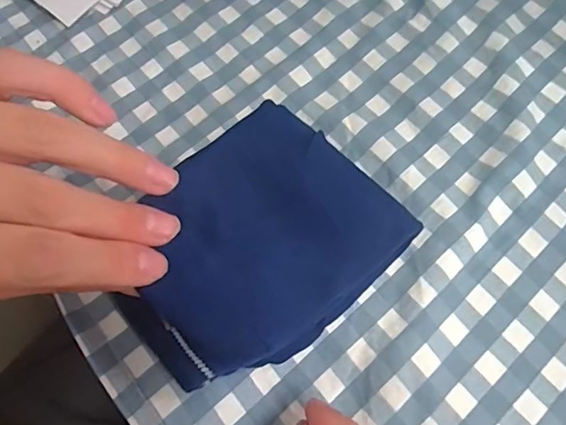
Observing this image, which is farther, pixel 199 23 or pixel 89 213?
pixel 199 23

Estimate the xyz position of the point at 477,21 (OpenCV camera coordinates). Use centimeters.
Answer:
(10.6, -10.4, 27.2)

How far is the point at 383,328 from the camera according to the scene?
0.211 metres

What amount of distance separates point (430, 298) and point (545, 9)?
18.2 cm

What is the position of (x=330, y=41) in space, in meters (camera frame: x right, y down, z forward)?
(0.026, -0.093, 0.272)

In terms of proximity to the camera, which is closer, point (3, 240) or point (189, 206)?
point (3, 240)

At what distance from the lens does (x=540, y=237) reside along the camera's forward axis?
0.732 feet

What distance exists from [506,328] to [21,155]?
0.641ft

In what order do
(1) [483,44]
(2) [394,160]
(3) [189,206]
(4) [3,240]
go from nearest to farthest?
(4) [3,240], (3) [189,206], (2) [394,160], (1) [483,44]

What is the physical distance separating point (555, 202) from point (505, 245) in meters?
0.033

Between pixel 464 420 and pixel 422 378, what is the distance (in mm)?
22

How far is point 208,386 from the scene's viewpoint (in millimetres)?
202

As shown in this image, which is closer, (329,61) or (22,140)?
(22,140)

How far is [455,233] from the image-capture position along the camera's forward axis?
8.75 inches

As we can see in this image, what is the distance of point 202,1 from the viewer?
0.939 ft

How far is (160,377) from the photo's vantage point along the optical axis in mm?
206

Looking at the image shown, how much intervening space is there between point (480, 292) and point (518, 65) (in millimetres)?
123

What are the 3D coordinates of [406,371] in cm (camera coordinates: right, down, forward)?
(5.0, 6.4, 20.2)

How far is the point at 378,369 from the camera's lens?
0.204 meters

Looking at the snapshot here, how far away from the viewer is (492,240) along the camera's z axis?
224 millimetres

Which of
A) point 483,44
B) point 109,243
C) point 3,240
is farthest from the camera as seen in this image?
point 483,44

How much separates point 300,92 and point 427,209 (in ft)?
0.289

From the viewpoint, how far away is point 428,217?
22.9 cm
